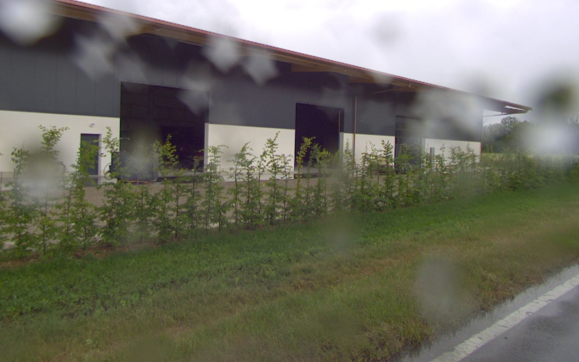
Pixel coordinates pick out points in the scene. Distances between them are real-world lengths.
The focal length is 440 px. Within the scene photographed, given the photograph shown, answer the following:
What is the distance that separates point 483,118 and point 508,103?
3.24 m

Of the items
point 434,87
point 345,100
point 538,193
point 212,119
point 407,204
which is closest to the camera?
point 407,204

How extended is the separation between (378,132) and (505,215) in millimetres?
29156

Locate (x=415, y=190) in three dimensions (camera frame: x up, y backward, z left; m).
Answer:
(-0.25, -13.88, -3.78)

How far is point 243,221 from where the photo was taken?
9179 mm

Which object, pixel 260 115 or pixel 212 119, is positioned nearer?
pixel 212 119

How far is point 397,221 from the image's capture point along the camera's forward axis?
37.3ft

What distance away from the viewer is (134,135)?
1835 inches

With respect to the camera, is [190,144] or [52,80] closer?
[52,80]

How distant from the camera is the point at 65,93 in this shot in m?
21.2

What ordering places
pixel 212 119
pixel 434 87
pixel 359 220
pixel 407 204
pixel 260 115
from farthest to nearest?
pixel 434 87, pixel 260 115, pixel 212 119, pixel 407 204, pixel 359 220

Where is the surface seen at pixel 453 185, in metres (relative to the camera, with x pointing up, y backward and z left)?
(-0.12, -15.51, -5.44)

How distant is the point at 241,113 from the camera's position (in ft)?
96.8

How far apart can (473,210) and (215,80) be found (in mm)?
18689

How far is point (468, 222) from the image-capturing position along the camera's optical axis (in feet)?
37.3

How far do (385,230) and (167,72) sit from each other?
62.0ft

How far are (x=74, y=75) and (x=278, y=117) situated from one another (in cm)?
1470

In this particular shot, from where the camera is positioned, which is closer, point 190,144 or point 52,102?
point 52,102

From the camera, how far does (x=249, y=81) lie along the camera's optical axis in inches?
1174

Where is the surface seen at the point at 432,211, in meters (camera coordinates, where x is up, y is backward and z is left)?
(-0.80, -12.90, -3.94)

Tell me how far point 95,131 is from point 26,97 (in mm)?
3675

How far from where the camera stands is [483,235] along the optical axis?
9.21m

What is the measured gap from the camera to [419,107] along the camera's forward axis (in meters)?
46.0
